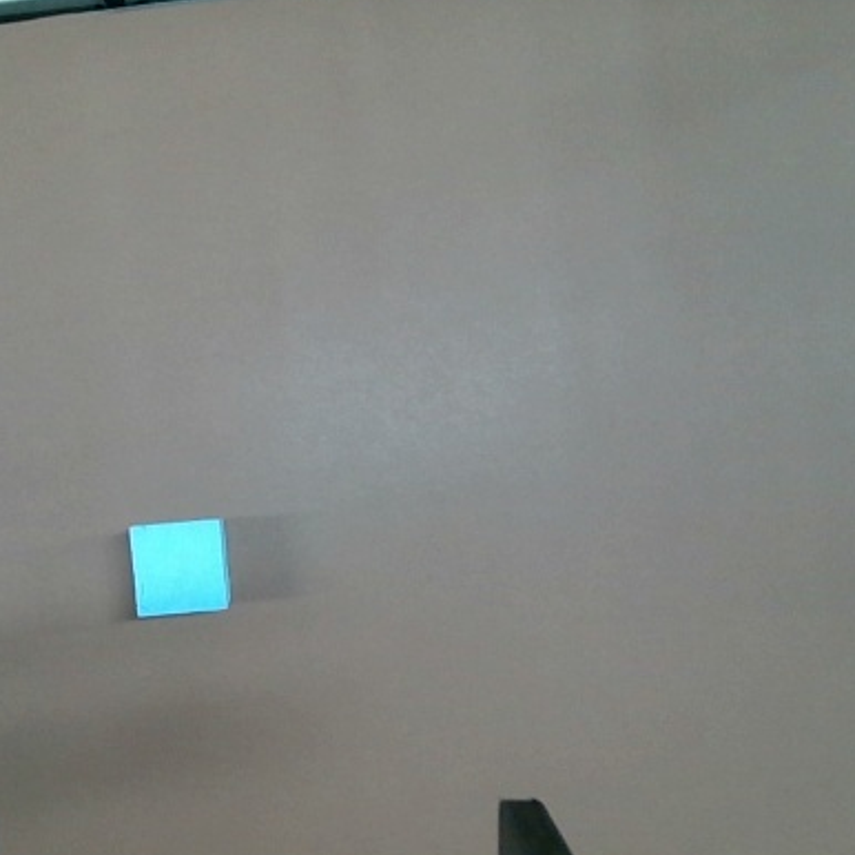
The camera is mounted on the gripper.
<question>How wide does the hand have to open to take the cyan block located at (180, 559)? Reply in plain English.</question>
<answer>Maybe 6.0 cm.</answer>
